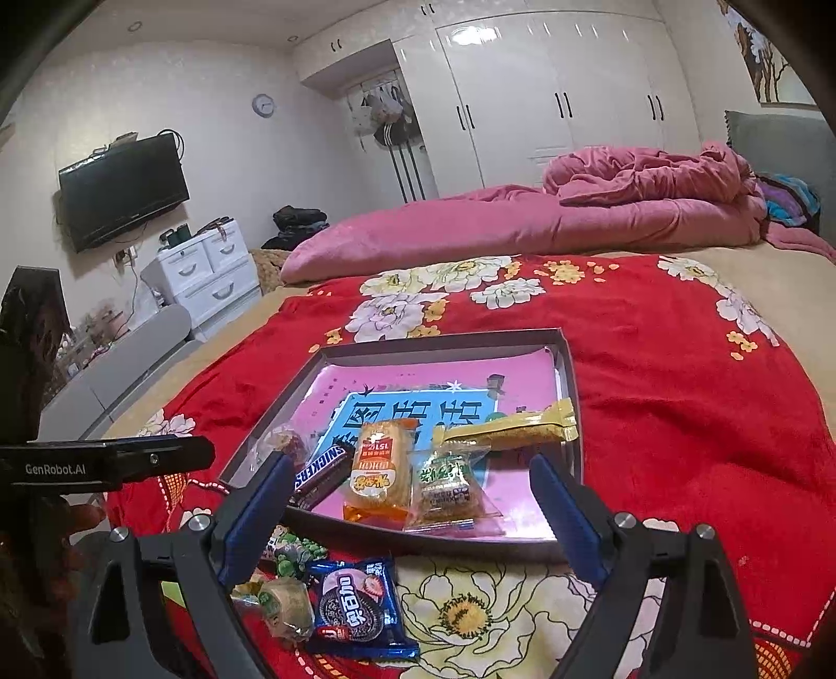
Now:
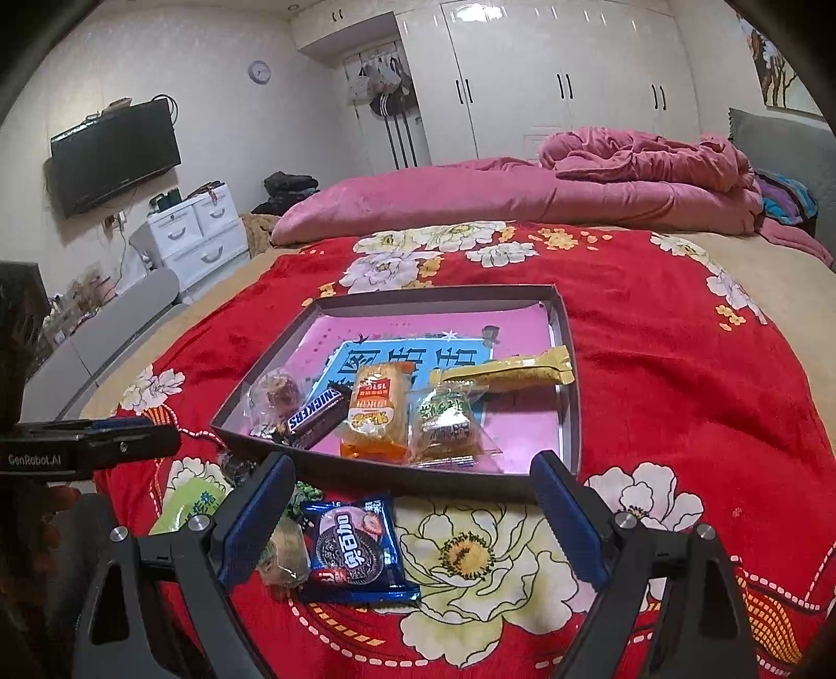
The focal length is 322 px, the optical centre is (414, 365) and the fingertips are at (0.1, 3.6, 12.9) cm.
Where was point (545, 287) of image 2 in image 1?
[551, 331]
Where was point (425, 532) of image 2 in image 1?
[426, 593]
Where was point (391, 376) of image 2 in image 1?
[394, 436]
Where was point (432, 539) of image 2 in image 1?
[432, 600]
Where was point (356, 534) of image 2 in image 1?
[358, 595]
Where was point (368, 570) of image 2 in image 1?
[369, 629]
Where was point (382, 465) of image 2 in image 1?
[383, 530]
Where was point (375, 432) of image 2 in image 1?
[377, 496]
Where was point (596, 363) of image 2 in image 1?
[604, 411]
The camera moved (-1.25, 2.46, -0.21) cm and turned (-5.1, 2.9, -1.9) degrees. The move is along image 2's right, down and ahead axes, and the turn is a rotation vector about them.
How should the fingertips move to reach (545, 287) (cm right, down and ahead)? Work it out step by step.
Match in image 1: (551, 331)
Lens distortion: too large to triangulate
Estimated depth ≈ 31.4 cm
Right of the camera ≈ 13.9 cm
Down from the camera ≈ -8.3 cm
Offset = (right, down, depth) − fingertips = (13.9, -8.3, 31.4) − (0.1, 3.6, 12.9) = (13.8, -11.9, 18.5) cm
If I closed now, would that point be between the fingertips? no
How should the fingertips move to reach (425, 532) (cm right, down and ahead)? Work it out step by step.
Match in image 1: (426, 593)
Lens distortion: significant, but it mostly cancels in the depth
Corrected for the turn = (426, 593) rotated by (5.1, -2.9, 1.9) degrees = (403, 552)
Disparity in x = 403 − 425 = -22 px
Pixels from centre = 403 − 414 = -11 px
Depth = (focal length × move right − pixels from centre × move ahead) / disparity = (322 × (-1.25) − (-11) × (-0.21)) / (-22) = (-402.5 − 2.31) / (-22) = -404.81 / (-22) = 18.4 cm
Right of the camera ≈ 0.7 cm
Down from the camera ≈ 10.6 cm
Offset = (right, down, depth) − fingertips = (0.7, 10.6, 18.4) − (0.1, 3.6, 12.9) = (0.6, 7.0, 5.5) cm
If I closed now, would that point be between the fingertips? no
